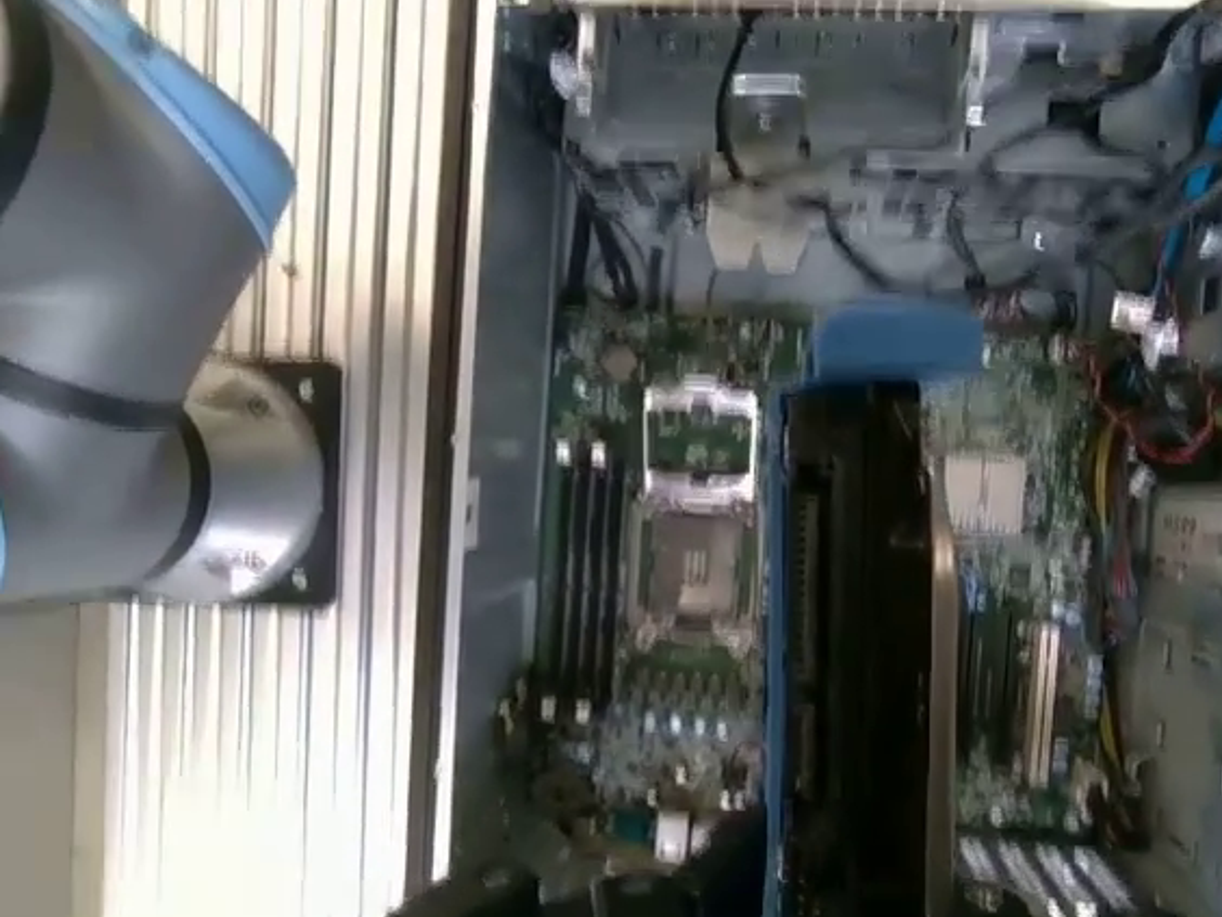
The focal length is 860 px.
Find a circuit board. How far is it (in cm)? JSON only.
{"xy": [1004, 428], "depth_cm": 47.5}
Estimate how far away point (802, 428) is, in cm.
12.0
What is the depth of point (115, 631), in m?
0.505
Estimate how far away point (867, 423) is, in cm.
11.8
